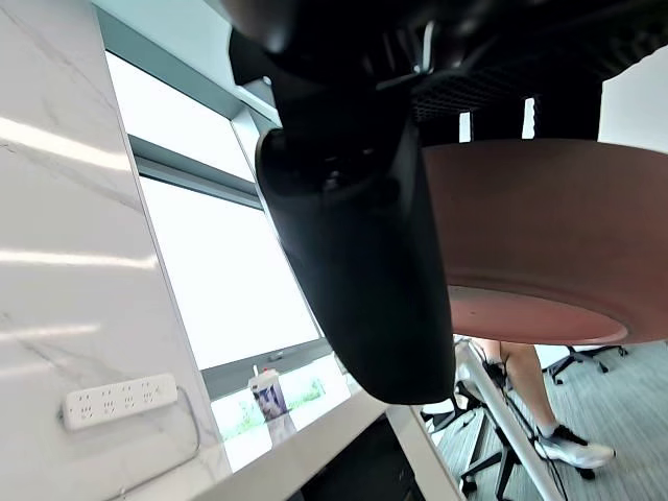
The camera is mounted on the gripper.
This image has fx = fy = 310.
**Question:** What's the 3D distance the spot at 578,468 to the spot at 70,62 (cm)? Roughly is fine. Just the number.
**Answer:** 245

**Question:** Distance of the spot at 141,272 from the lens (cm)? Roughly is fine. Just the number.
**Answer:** 87

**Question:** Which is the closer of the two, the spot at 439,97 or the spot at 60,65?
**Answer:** spot at 439,97

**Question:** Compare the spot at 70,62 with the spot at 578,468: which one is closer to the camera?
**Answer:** spot at 70,62

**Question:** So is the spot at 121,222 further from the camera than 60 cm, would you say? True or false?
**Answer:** true

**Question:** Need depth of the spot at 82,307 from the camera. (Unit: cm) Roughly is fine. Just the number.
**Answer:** 73

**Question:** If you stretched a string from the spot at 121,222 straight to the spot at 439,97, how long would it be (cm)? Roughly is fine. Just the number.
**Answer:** 105

